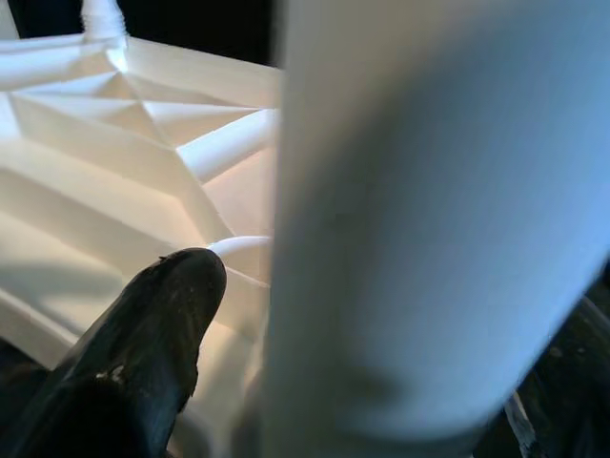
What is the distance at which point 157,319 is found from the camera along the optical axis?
0.220 ft

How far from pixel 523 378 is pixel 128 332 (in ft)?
0.209

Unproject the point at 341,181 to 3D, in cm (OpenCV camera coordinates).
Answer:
(0.4, -0.5, 4.6)

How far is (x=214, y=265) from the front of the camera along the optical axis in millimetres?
93

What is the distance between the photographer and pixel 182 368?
69 millimetres

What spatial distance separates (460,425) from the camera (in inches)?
2.31

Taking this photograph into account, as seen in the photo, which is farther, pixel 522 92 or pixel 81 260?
pixel 81 260

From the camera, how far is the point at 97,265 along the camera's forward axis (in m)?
0.156

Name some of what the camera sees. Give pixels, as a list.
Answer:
- leg (429, 211)

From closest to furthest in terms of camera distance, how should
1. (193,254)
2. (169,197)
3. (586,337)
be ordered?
1. (586,337)
2. (193,254)
3. (169,197)

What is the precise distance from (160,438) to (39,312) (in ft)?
0.299

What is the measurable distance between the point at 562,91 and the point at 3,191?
25.1cm

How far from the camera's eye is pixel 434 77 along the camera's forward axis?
3.7 centimetres

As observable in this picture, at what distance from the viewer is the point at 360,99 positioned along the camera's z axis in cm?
4.2

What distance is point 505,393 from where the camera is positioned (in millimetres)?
60

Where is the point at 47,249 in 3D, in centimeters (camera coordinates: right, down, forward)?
(-11.3, 1.1, 16.8)

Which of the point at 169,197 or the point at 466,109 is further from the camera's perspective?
the point at 169,197
